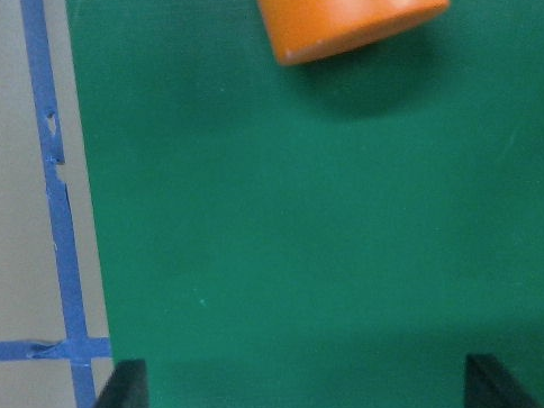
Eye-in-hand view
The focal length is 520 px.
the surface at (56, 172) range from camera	23 cm
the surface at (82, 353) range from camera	25 cm
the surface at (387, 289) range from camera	17 cm
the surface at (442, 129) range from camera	16 cm
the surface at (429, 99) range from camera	16 cm
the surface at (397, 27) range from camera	13 cm
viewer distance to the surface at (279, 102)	16 cm
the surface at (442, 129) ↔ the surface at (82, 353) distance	19 cm
